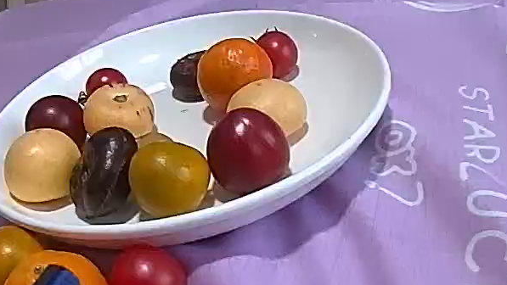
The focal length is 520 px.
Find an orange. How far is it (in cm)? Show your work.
Pixel: (233, 62)
Edge pixels: (200, 90), (261, 47)
Apparent size = √((261 - 200)² + (90 - 47)²) = 75 px
Actual size ≈ 4.6 cm
Distance = focal length · actual size / apparent size = 520 · 4.6 / 75 = 31.9 cm
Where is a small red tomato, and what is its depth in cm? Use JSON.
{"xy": [149, 284], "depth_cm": 19.9}
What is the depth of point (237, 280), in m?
0.21
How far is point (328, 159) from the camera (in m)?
0.23
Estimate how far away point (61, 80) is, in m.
0.37
